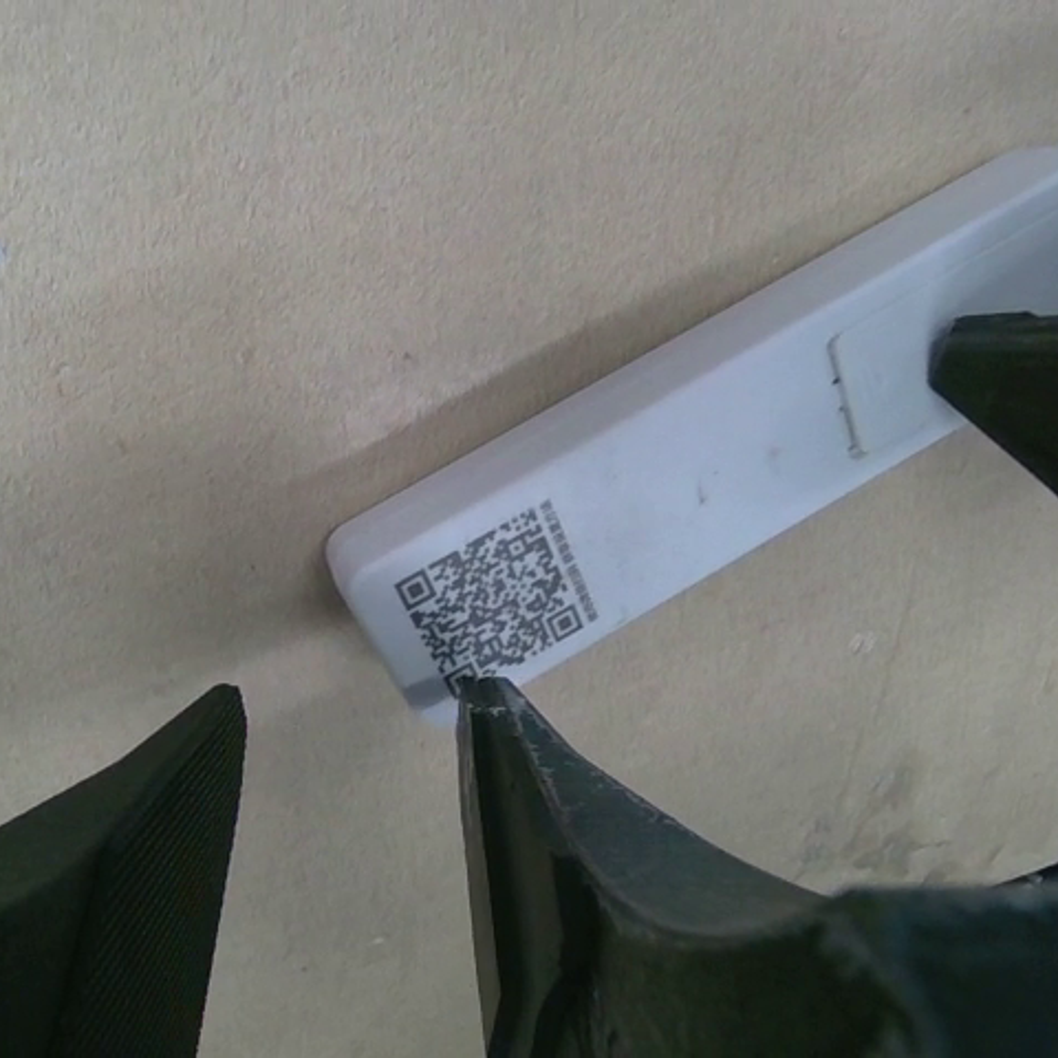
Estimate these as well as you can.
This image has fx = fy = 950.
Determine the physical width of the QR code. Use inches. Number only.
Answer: 1.1
